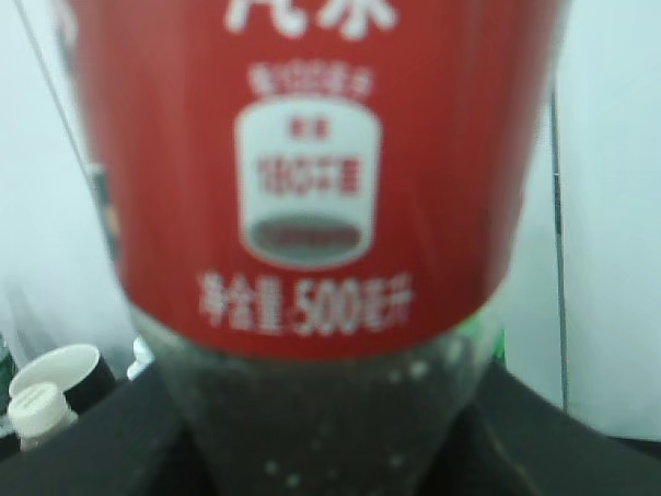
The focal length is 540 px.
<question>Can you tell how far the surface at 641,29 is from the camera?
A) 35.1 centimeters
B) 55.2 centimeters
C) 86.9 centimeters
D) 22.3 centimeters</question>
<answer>A</answer>
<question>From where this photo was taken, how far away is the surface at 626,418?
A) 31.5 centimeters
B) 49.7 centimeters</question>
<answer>B</answer>
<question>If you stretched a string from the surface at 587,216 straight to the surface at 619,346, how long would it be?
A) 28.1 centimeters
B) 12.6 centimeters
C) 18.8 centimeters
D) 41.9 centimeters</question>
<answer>B</answer>
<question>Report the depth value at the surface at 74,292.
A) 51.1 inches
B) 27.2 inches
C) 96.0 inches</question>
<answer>B</answer>
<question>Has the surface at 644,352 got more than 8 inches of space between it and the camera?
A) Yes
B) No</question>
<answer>A</answer>
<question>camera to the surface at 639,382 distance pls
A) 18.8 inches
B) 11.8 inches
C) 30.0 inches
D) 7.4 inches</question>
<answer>A</answer>
